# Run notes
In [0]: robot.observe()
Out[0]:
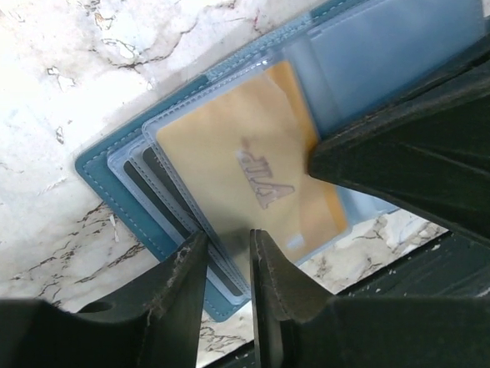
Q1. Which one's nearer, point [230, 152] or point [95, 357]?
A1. point [95, 357]

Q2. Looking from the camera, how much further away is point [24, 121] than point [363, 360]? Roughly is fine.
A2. around 92 mm

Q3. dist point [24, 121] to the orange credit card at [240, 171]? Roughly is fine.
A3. around 77 mm

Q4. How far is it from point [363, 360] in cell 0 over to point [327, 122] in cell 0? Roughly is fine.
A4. around 121 mm

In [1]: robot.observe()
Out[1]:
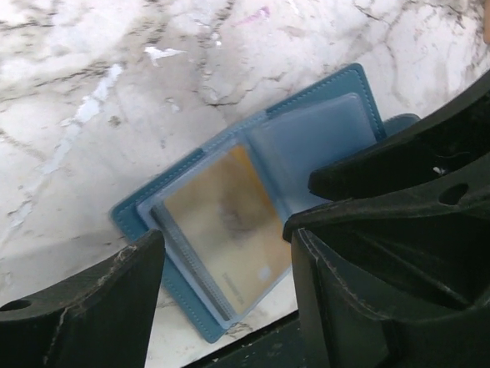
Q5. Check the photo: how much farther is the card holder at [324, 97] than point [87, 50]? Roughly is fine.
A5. around 35 mm

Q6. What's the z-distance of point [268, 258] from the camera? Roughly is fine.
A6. around 218 mm

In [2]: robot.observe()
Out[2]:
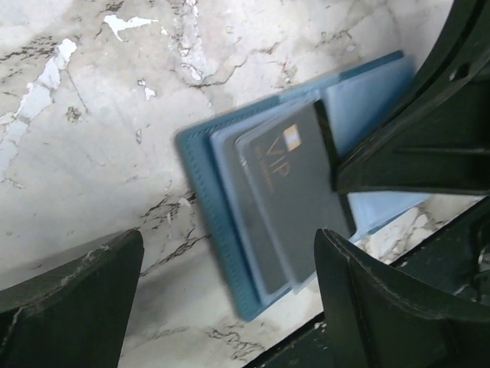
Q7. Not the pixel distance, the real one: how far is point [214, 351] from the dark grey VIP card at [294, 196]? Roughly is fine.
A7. around 89 mm

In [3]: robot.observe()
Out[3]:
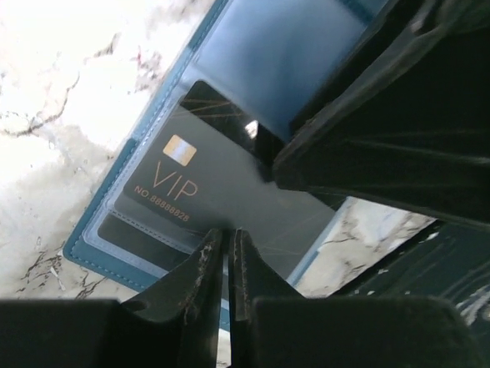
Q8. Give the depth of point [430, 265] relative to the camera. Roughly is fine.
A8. around 207 mm

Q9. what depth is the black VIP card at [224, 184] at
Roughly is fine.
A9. around 160 mm

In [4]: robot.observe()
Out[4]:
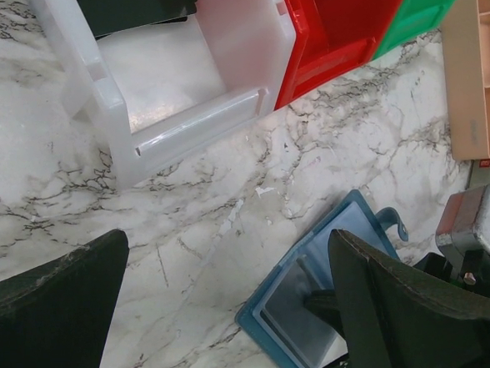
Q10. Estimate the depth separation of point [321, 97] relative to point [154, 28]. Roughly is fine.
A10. around 86 mm

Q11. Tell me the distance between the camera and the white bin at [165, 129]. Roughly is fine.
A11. around 209 mm

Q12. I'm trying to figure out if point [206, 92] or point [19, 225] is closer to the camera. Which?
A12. point [19, 225]

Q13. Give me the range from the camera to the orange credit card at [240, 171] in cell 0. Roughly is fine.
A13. around 141 mm

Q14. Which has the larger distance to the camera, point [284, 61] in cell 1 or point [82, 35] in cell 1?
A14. point [284, 61] in cell 1

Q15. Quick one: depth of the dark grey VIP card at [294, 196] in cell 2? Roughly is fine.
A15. around 190 mm

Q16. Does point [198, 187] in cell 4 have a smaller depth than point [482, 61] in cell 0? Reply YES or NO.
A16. NO

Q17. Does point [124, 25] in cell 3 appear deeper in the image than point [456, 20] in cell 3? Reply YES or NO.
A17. YES

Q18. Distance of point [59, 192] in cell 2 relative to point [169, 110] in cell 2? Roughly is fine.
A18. around 54 mm

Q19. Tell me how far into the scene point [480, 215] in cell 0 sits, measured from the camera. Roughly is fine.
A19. around 122 mm

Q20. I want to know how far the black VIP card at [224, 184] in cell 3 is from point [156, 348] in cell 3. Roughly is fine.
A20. around 115 mm

